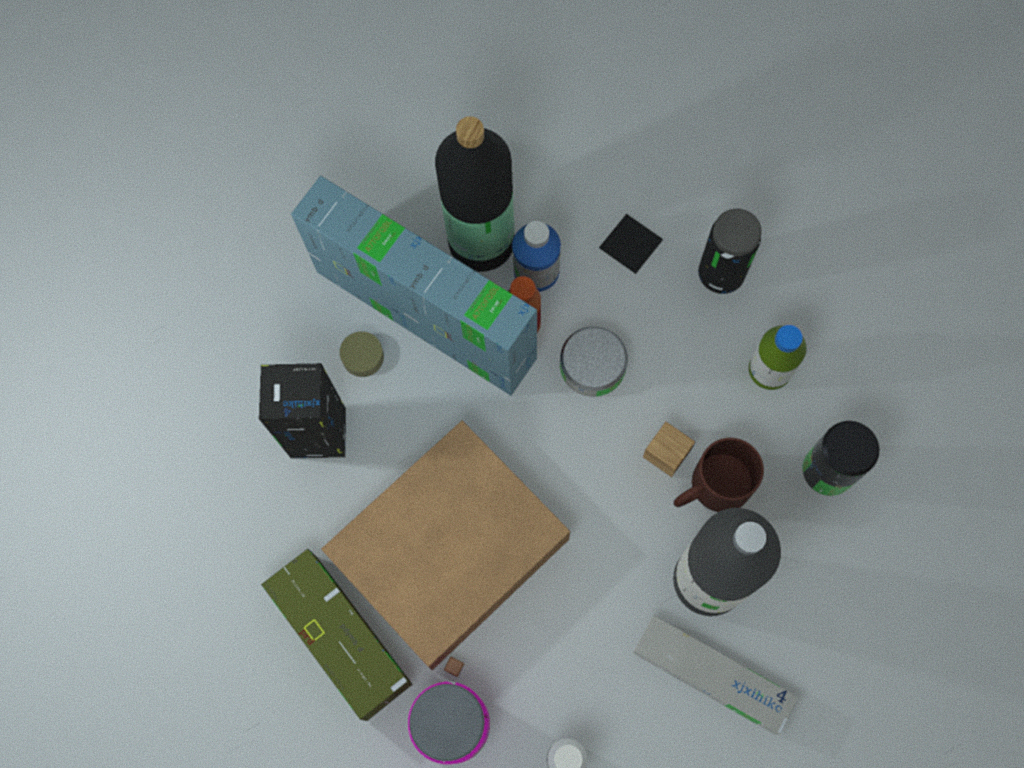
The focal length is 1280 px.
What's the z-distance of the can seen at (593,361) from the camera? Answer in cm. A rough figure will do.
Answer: 159
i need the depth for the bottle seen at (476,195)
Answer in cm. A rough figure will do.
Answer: 144
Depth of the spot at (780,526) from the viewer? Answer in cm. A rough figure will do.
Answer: 157
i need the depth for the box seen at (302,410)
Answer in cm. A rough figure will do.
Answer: 142
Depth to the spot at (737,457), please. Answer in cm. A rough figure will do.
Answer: 158
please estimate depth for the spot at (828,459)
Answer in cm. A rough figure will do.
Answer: 147
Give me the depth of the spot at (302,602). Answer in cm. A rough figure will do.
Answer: 148
